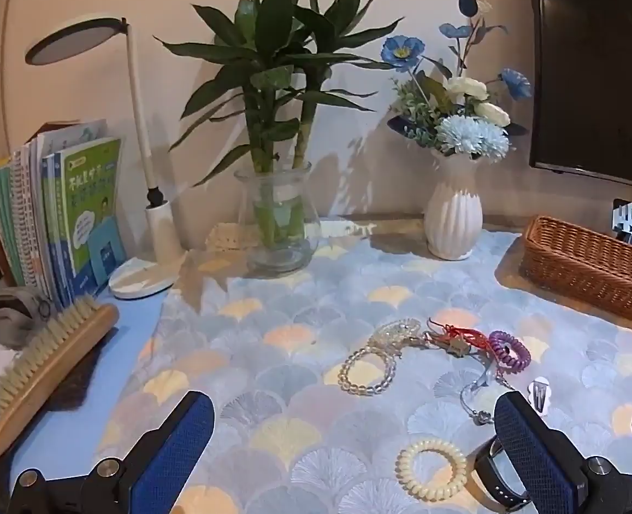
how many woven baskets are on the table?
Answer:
there is one woven basket.
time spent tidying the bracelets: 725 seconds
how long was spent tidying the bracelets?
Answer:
725 seconds
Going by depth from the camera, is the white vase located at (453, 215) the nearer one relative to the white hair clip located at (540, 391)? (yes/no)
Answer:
no
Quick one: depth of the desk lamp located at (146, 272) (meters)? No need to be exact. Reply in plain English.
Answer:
It's roughly 0.53 meters from the lens.
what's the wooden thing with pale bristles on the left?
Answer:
a brush
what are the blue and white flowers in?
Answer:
the flowers are in a white vase.
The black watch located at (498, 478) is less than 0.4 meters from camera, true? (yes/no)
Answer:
yes
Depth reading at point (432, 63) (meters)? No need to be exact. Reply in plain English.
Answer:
Its depth is about 0.46 meters.
